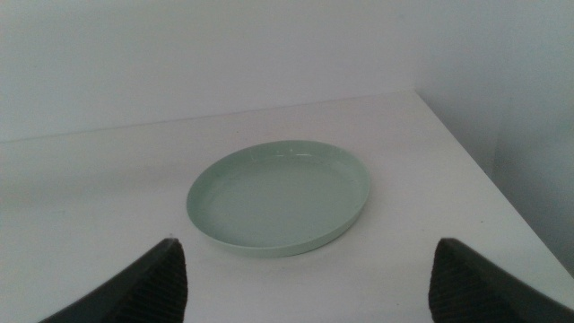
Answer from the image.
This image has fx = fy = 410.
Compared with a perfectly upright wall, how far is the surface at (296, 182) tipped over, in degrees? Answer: 89
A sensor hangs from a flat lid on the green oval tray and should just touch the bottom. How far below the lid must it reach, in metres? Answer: 0.017
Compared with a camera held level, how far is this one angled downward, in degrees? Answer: 31
